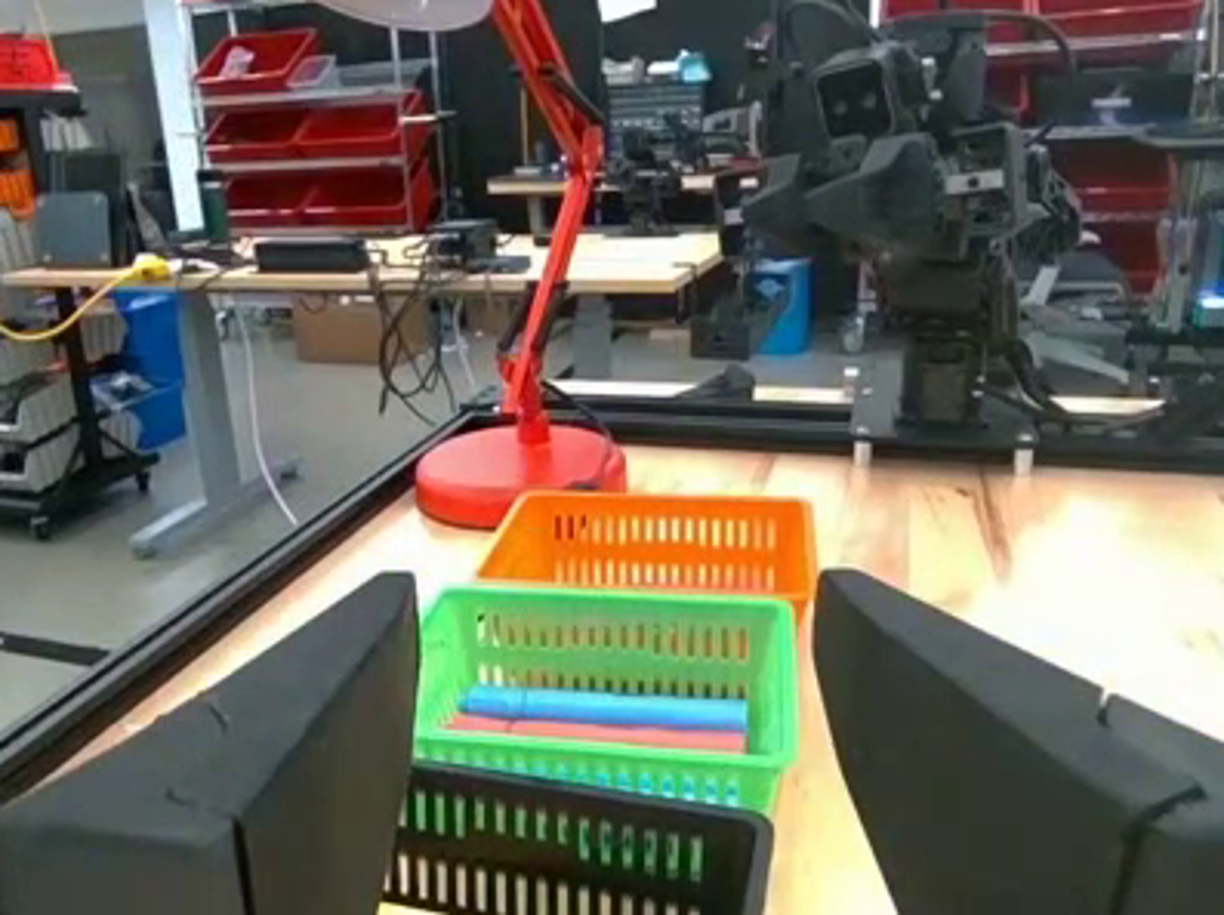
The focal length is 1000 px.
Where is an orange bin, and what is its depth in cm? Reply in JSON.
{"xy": [584, 537], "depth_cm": 53.4}
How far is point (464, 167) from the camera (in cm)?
503.2
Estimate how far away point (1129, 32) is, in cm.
352.3
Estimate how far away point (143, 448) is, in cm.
341.5
